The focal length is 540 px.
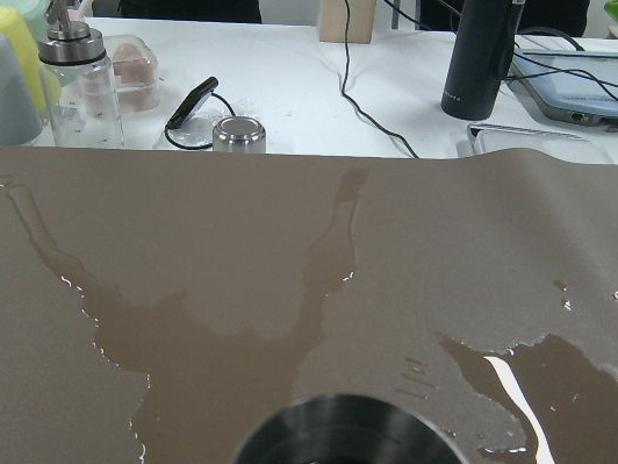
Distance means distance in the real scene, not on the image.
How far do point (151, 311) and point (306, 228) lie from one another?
0.115 m

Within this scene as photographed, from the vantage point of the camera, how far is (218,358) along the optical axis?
261 millimetres

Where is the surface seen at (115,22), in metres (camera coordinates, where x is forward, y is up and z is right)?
(0.986, 0.385, -0.356)

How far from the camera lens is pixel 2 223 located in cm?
33.2

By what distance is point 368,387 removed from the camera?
25.4cm

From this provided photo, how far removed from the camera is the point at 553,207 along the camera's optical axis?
381 mm

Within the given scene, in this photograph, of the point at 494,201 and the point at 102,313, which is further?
the point at 494,201

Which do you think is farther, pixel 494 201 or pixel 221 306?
pixel 494 201

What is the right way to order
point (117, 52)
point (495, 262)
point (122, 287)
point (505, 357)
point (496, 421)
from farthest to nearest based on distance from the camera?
point (117, 52)
point (495, 262)
point (122, 287)
point (505, 357)
point (496, 421)

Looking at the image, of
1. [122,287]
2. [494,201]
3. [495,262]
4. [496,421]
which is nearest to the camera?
[496,421]

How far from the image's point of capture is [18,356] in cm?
25.4

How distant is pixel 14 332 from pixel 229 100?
536mm

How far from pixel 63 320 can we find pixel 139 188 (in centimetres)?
12.5

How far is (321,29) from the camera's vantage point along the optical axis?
967 mm

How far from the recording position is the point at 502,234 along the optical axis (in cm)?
35.8

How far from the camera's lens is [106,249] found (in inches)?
12.61

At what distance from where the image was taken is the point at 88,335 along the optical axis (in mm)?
267

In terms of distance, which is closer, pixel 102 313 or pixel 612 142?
pixel 102 313

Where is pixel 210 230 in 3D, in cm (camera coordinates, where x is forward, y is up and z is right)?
(34.2, 0.1, -6.2)

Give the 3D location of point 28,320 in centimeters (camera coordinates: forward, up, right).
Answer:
(27.2, -4.5, -14.4)

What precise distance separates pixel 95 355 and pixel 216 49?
0.746m

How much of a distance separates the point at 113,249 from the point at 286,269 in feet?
0.344

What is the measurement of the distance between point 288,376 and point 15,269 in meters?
0.170
